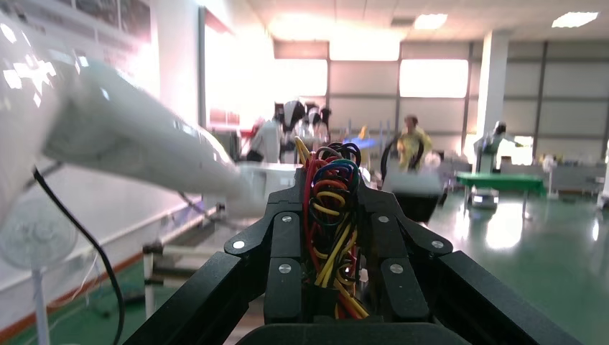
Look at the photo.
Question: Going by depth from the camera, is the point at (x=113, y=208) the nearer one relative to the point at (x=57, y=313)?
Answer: No

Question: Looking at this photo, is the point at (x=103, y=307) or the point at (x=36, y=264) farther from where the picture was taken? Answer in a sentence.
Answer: It would be the point at (x=103, y=307).

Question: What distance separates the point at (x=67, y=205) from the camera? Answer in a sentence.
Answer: That's 2.42 m.

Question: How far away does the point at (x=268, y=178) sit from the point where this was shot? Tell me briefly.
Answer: Estimated at 0.59 m.

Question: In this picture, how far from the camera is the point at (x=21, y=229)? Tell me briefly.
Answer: Around 1.52 m.

